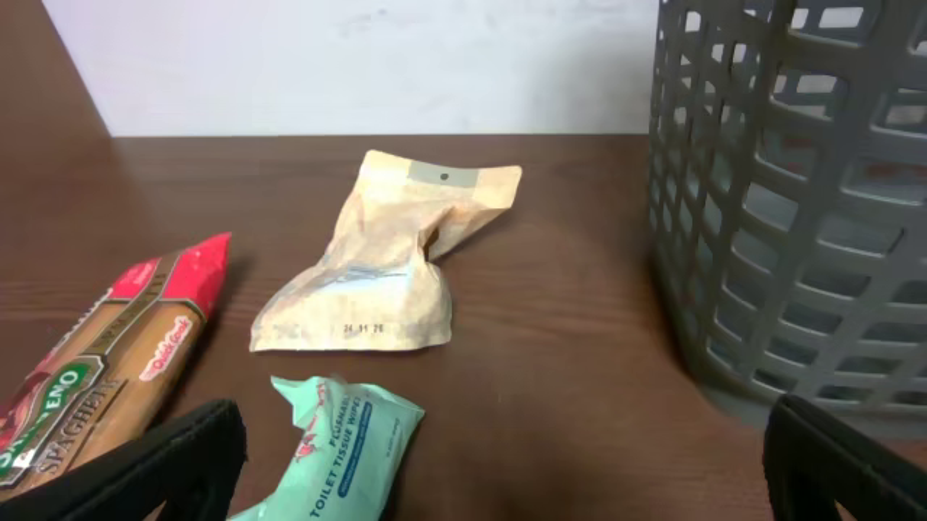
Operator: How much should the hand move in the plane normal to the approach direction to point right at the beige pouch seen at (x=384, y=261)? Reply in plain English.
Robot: In the gripper's own frame, pointing the fingers straight at the beige pouch seen at (x=384, y=261) calls for a shift of 0.059 m to the left and 0.076 m down.
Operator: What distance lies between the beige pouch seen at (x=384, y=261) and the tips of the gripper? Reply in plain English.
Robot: Around 0.251 m to the beige pouch seen at (x=384, y=261).
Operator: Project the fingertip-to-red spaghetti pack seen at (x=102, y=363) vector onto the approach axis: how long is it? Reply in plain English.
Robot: Close to 0.144 m.
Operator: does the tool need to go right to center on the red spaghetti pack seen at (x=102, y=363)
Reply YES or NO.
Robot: NO
